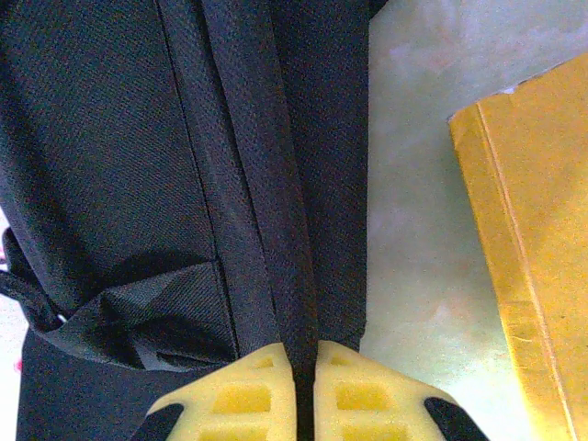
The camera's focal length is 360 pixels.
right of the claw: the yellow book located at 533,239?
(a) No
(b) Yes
b

